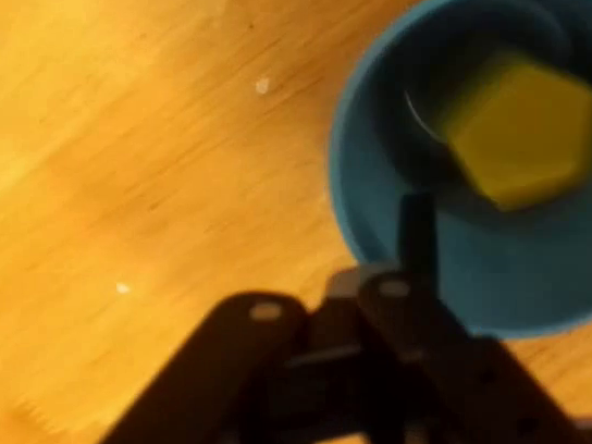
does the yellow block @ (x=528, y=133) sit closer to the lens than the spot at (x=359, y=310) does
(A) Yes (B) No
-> (B)
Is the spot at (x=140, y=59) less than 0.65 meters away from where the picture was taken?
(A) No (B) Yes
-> (B)
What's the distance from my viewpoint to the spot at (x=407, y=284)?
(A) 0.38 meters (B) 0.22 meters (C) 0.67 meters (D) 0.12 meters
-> (D)
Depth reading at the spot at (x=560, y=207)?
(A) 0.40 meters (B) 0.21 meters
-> (B)
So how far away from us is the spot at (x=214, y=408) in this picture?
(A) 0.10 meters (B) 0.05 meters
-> (A)
